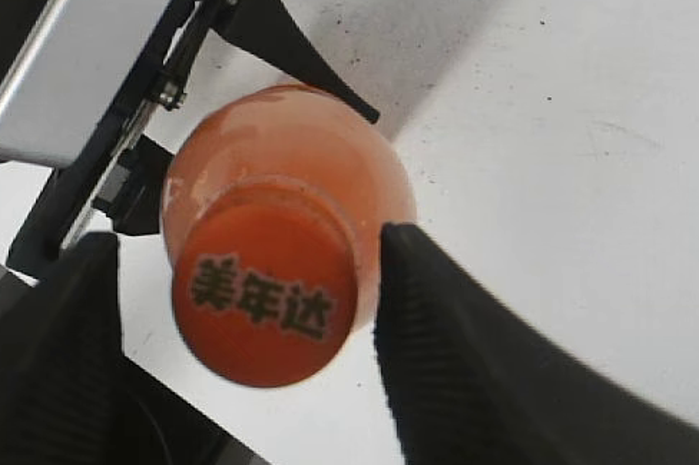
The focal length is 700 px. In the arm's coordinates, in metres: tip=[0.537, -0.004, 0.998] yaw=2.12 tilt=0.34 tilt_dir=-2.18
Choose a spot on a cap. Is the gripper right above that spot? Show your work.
Cap: pixel (264, 298)
Where the gripper would land: (250, 282)
Error right in the picture ≈ 0.004 m
Error up in the picture ≈ 0.003 m
Picture right, in the arm's axes = (cos(yaw), sin(yaw)) = (cos(2.12), sin(2.12)) = (-0.522, 0.853)
Picture up, in the arm's axes = (-sin(yaw), cos(yaw)) = (-0.853, -0.522)
Move = error right * picture right + error up * picture up = 0.004 * (-0.522, 0.853) + 0.003 * (-0.853, -0.522) = (-0.005, 0.002) m
Goal = tip + move = (0.537, -0.004) + (-0.005, 0.002) = (0.532, -0.002) m
Distance to move = sqrt((-0.005)^2 + 0.002^2) = 0.005 m
Lined up (within 0.02 m)? 0.005 < 0.02, so yes
